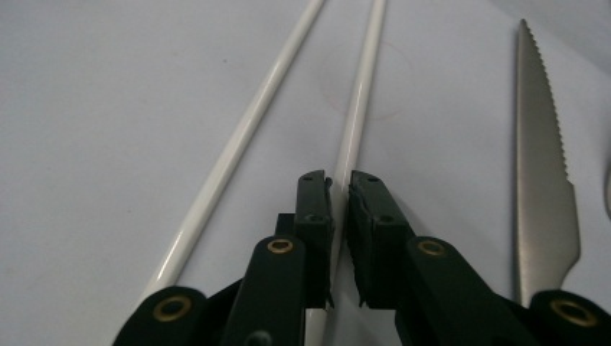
Q: Depth-wise, the spot at (x=440, y=45) or the spot at (x=199, y=225): which comes first?
Options: the spot at (x=199, y=225) | the spot at (x=440, y=45)
A: the spot at (x=199, y=225)
Q: distance camera the spot at (x=311, y=137)
Options: 1 inch | 2 inches | 5 inches
A: 5 inches
Q: Let me know whether the spot at (x=189, y=110) is farther from the camera than 2.4 inches.
Options: Yes | No
A: Yes
Q: Which would the camera see as farther away: the spot at (x=388, y=33) or the spot at (x=251, y=244)?
Options: the spot at (x=251, y=244) | the spot at (x=388, y=33)
A: the spot at (x=388, y=33)
Q: Give me the depth of the spot at (x=522, y=206). Use inches. Round it.
A: 4 inches
Q: From the spot at (x=251, y=244), how far is the spot at (x=440, y=45)?
Options: 4 inches | 7 inches
A: 4 inches
